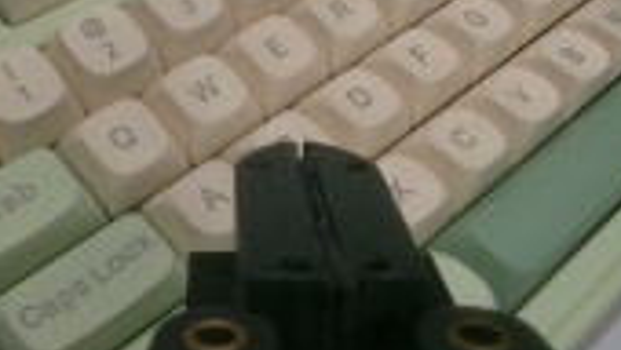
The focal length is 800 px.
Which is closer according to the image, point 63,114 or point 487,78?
point 63,114

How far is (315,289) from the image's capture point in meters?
0.076

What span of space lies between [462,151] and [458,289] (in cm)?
2.9

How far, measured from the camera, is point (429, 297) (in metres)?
0.078

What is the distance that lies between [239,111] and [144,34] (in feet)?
0.084

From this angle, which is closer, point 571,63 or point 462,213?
point 462,213

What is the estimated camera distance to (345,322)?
7.7 centimetres

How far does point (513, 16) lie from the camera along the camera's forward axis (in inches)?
7.16

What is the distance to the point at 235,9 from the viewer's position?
0.162 m

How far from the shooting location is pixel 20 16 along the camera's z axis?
0.150m

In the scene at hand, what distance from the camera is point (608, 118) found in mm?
168

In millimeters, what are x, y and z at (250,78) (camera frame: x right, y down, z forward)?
(-12, -19, 154)

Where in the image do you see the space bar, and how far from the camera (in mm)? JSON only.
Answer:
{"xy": [608, 140], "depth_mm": 165}

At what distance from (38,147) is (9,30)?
0.095ft

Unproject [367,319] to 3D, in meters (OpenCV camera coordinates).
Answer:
(0.005, 0.014, 0.077)

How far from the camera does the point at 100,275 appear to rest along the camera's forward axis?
0.123 m

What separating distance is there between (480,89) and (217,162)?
0.191ft
